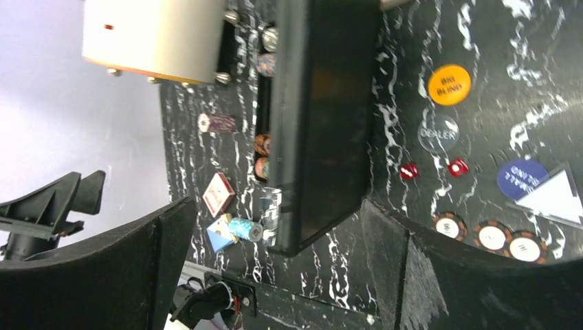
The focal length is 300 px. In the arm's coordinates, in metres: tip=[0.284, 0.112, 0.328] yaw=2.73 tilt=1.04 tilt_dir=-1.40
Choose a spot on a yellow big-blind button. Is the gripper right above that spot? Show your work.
Yellow big-blind button: at (450, 82)
Going straight down, the gripper lands at: (449, 169)
Gap right in the image ≈ -0.002 m
Gap up in the image ≈ 0.109 m
Image right, in the arm's axes = (cos(yaw), sin(yaw)) = (cos(2.73), sin(2.73)) = (-0.916, 0.400)
Image up, in the arm's axes = (-sin(yaw), cos(yaw)) = (-0.400, -0.916)
Move = gap right · image right + gap up · image up = -0.002 · (-0.916, 0.400) + 0.109 · (-0.400, -0.916) = (-0.042, -0.101) m
Target = tip + move = (0.284, 0.112) + (-0.042, -0.101) = (0.242, 0.011) m
Distance to move = √((-0.042)² + (-0.101)²) = 0.109 m
Lined up (within 0.02 m)? 0.109 ≥ 0.02, so no
